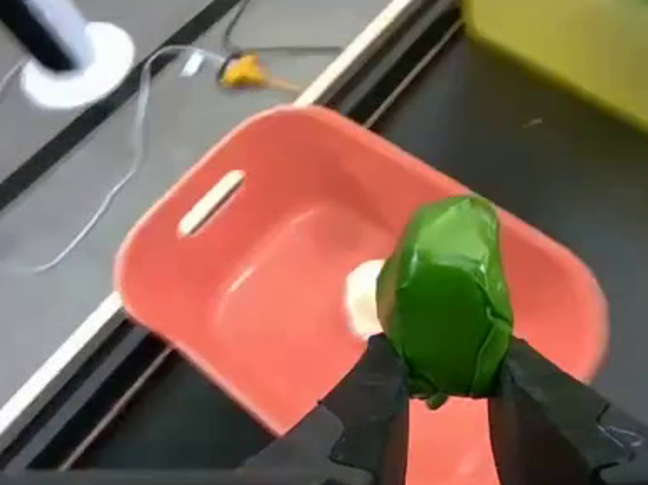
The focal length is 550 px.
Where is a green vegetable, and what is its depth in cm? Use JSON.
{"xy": [440, 292], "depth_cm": 8.6}
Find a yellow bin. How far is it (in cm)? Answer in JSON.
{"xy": [638, 56], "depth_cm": 23.5}
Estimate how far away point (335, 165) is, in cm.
22.6
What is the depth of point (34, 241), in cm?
125.0
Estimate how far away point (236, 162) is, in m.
0.214
